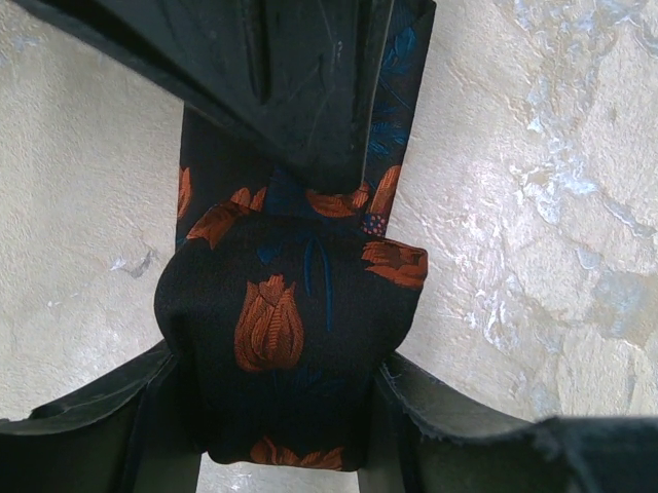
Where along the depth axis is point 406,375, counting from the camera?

97 millimeters

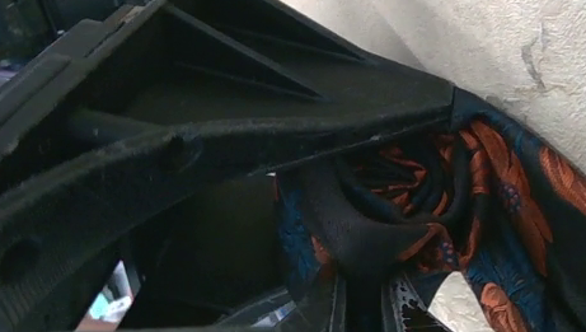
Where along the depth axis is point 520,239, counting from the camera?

140 millimeters

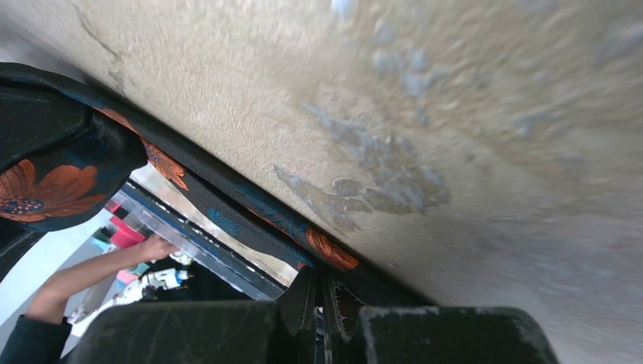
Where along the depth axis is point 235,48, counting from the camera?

61 millimeters

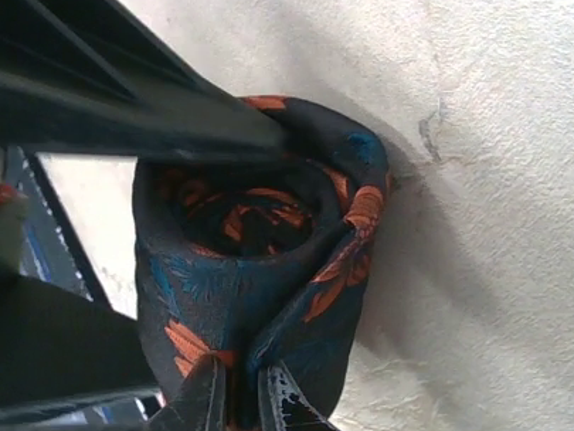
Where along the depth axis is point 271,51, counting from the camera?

199 millimeters

